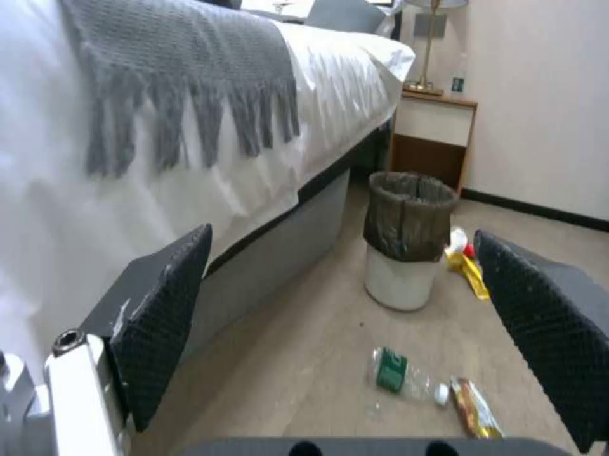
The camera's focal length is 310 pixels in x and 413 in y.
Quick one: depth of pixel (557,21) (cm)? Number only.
145.3
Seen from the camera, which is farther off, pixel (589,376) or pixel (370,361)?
pixel (370,361)
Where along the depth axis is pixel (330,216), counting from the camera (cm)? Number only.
112.6
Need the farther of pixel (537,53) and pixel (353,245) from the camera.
pixel (537,53)
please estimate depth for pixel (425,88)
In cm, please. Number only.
157.9
